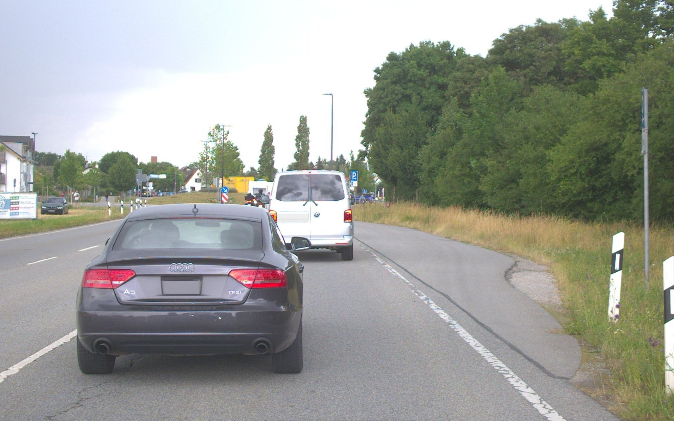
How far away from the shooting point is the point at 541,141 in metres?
53.0

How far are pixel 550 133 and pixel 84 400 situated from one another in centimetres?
4216

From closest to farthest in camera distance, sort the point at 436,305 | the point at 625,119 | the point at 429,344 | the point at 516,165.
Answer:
1. the point at 429,344
2. the point at 436,305
3. the point at 625,119
4. the point at 516,165

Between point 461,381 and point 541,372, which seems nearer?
point 461,381

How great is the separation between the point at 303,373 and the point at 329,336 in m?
2.84

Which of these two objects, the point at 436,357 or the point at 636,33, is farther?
the point at 636,33

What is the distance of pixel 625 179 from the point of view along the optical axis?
145 feet

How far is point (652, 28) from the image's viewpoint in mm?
60748

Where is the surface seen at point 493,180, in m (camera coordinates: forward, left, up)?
(57.18, -7.56, 1.24)

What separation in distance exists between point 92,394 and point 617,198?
123 feet

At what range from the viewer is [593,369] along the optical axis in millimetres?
10415

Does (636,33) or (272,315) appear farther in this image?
(636,33)

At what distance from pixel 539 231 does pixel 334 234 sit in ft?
35.9

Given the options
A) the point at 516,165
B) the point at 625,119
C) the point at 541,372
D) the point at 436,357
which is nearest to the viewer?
the point at 541,372

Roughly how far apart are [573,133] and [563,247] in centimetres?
1805

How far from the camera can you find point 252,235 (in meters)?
9.35

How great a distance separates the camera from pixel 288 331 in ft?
29.4

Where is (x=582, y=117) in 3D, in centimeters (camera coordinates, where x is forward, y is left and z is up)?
(4880, -1003, 357)

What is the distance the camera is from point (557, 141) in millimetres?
50553

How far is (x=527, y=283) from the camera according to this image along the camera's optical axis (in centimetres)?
2082

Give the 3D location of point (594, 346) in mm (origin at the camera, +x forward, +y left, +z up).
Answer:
(11902, -2565, -1381)

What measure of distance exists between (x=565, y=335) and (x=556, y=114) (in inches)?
1499

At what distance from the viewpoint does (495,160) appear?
56.3 m
